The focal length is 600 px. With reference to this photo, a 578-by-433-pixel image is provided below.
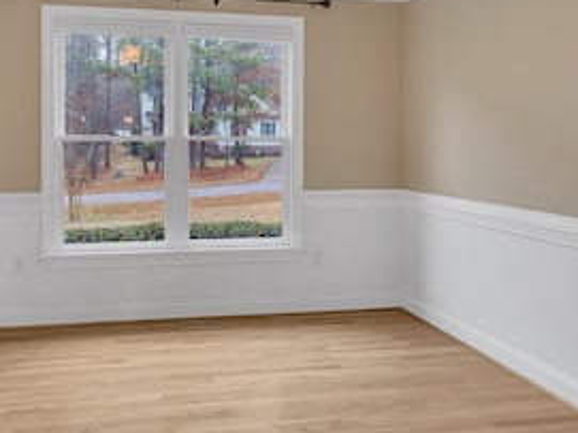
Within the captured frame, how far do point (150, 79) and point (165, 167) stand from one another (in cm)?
63

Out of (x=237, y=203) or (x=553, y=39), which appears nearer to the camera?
(x=553, y=39)

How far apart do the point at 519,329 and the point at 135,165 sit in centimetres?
259

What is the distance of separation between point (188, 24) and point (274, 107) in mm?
863

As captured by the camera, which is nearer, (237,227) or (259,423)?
(259,423)

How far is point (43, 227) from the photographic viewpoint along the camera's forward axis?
3913 millimetres

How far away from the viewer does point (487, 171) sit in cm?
372

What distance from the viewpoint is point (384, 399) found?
3.13 m

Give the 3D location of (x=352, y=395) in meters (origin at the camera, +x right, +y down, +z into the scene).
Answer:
(0.30, 0.87, 3.15)

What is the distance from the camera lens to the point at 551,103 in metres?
3.22

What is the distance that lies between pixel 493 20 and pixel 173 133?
2164mm

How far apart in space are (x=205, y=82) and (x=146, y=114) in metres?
0.49

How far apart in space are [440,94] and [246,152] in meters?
1.39

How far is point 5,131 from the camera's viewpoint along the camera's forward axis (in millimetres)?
3768

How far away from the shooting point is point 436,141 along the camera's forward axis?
421 centimetres

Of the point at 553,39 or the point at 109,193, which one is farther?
the point at 109,193

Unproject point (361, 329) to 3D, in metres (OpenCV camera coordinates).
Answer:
(0.46, 0.73, 4.19)

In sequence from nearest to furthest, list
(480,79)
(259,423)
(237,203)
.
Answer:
(259,423), (480,79), (237,203)

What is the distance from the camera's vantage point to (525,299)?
11.5 ft

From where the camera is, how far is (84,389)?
3.06 m

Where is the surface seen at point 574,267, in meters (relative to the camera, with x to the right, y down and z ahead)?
(1.37, 0.23, 3.16)

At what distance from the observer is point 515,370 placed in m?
3.58

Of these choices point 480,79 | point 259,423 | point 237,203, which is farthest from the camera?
point 237,203
